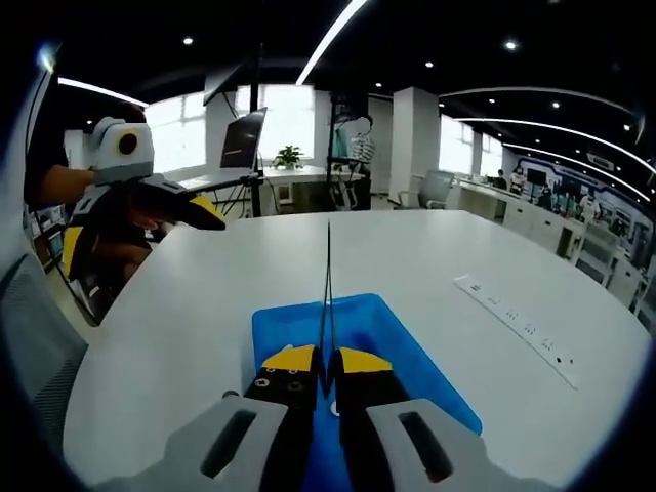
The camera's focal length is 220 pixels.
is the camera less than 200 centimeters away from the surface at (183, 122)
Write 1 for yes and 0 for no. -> 0
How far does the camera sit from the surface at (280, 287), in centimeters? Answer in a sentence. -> The range from the camera to the surface at (280, 287) is 30.4 centimeters.
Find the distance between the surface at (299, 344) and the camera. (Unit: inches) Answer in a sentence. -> The estimated depth of the surface at (299, 344) from the camera is 7.7 inches.
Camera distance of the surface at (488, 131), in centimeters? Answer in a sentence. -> Along the camera's viewing axis, the surface at (488, 131) is 427.1 centimeters out.
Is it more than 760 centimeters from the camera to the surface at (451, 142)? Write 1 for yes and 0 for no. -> 0
